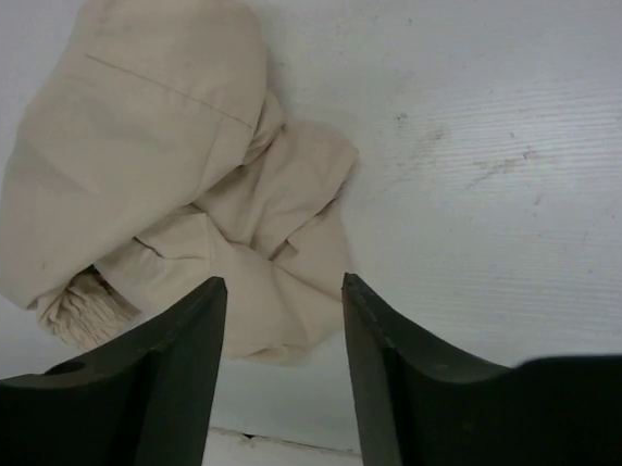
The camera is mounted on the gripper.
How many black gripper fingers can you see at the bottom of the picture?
Two.
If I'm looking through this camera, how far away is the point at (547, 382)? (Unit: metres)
0.033
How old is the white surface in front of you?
Can't tell from the photo.
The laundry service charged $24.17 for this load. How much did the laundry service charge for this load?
The laundry service charged $24.17.
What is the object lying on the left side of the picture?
It is a crumpled beige piece of clothing.
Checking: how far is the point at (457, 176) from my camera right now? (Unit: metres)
0.328
